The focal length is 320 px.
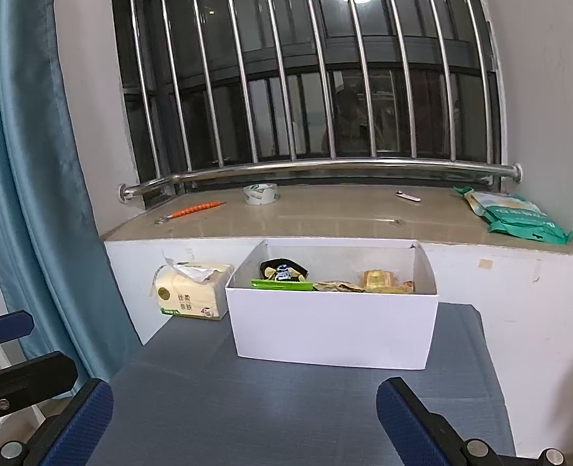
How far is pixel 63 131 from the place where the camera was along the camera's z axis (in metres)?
0.599

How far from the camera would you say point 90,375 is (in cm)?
70.2

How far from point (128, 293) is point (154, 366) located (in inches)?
15.90

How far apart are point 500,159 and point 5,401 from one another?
1.242 m

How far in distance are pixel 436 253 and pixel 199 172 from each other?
0.824 m

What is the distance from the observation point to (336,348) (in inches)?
16.23

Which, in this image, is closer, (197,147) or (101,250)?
(101,250)

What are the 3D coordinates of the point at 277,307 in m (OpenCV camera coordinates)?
(-0.012, 0.096, 0.410)

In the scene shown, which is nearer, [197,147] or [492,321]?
[492,321]

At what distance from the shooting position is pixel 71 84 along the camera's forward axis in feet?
2.217

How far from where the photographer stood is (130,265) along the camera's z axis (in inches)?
28.92

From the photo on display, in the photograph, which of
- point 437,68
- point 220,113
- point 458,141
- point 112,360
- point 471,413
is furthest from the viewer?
point 220,113

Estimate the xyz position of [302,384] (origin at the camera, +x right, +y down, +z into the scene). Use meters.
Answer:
(0.026, 0.199, 0.394)

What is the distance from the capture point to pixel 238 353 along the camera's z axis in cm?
45.5

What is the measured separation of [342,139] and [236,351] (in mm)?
771

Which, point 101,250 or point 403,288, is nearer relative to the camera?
point 403,288

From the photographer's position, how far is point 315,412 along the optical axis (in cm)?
34.3

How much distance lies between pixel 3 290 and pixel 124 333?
1.438ft

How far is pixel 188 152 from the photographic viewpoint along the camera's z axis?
1.091 metres

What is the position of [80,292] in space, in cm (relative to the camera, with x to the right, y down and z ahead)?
(-49.5, 12.7, 64.5)

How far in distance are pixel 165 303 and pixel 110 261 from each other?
297 millimetres

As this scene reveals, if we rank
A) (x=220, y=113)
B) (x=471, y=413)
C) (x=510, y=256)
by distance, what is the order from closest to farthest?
(x=471, y=413) < (x=510, y=256) < (x=220, y=113)

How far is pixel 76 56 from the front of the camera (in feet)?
2.216
